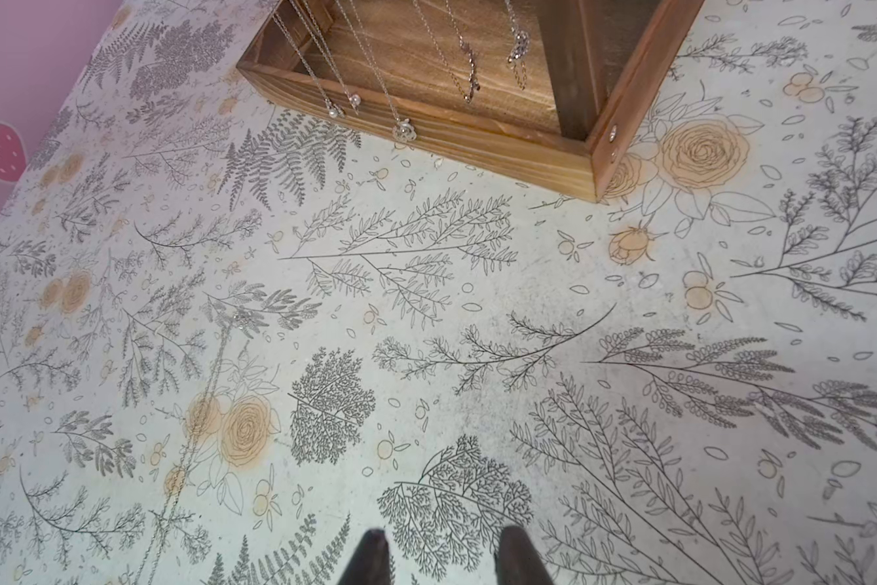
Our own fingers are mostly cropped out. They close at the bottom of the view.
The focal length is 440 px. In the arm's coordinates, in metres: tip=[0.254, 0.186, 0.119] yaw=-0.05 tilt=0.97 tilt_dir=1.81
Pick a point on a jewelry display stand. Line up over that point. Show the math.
Jewelry display stand: at (488, 41)
Where the gripper would land: (538, 546)
Offset right in the picture: about -0.007 m
Offset up in the picture: about 0.291 m
Picture right, in the arm's axes = (cos(yaw), sin(yaw)) = (cos(-0.05), sin(-0.05)) = (0.999, -0.050)
Picture up, in the arm's axes = (-sin(yaw), cos(yaw)) = (0.050, 0.999)
Move = offset right * picture right + offset up * picture up = -0.007 * (0.999, -0.050) + 0.291 * (0.050, 0.999) = (0.008, 0.291) m
Goal = tip + move = (0.254, 0.186) + (0.008, 0.291) = (0.262, 0.477) m
Distance to move = sqrt(0.008^2 + 0.291^2) = 0.291 m
Already lined up (within 0.02 m)? 0.291 >= 0.02, so no
